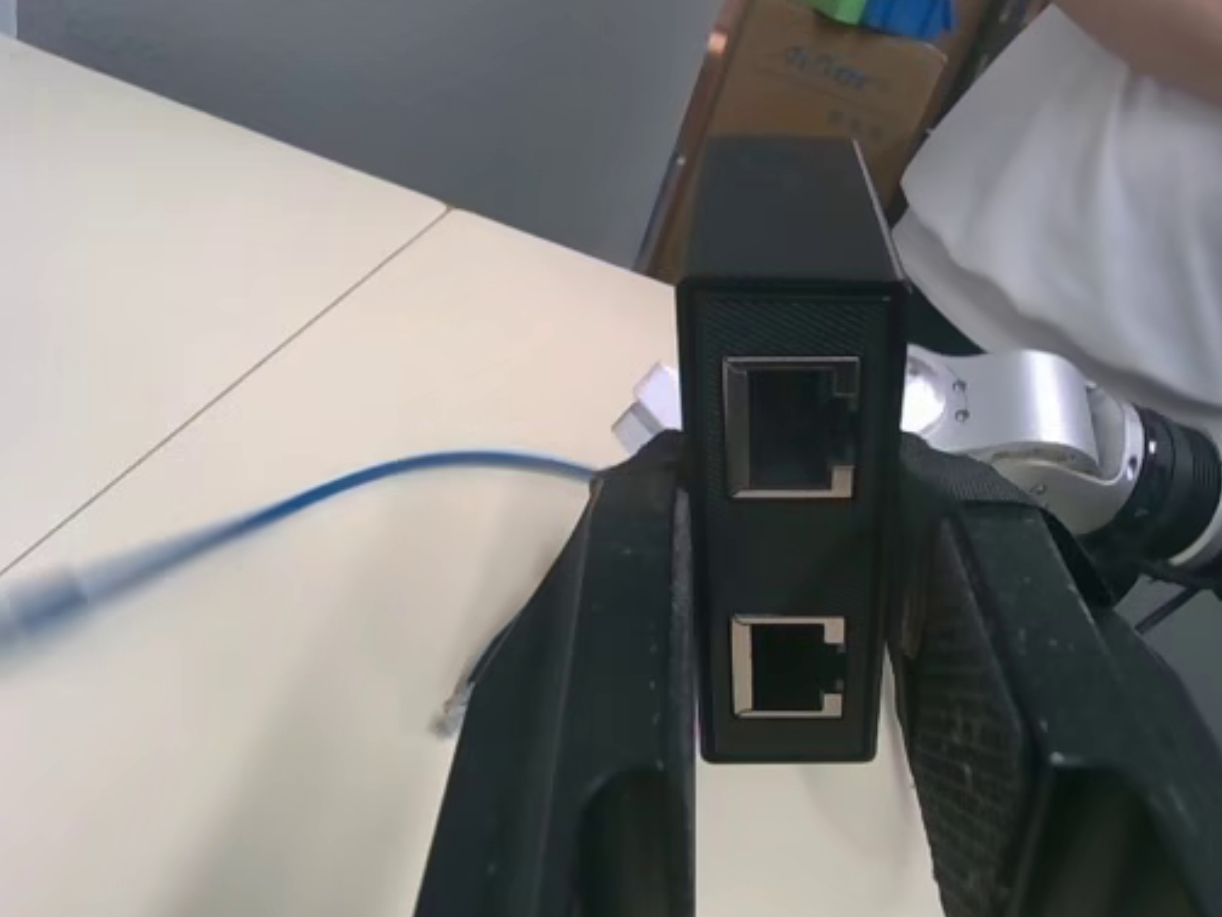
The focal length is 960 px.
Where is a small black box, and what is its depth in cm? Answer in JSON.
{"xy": [791, 297], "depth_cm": 7.8}
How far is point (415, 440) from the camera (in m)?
0.424
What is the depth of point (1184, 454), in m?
0.353
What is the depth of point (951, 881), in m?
0.072
